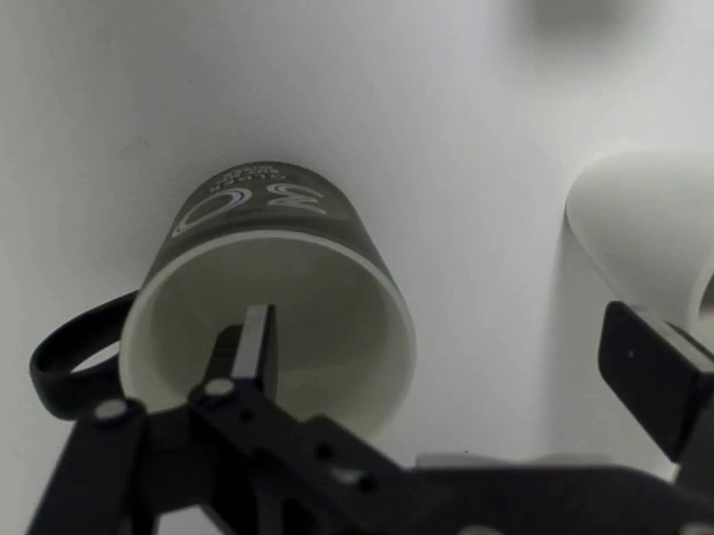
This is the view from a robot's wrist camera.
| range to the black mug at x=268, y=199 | 19.2 centimetres |
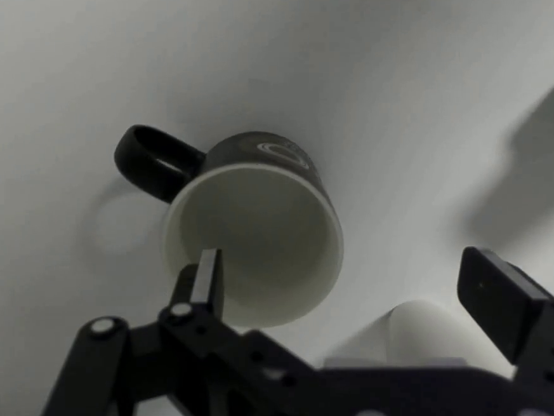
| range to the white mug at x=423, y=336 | 28.1 centimetres |
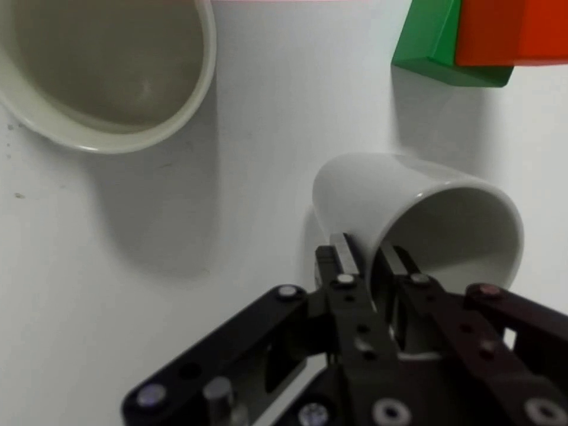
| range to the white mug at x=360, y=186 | 18.6 centimetres |
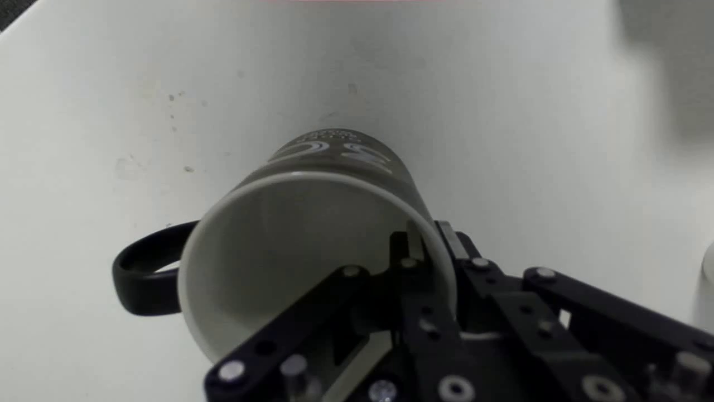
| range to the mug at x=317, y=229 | 22.2 centimetres |
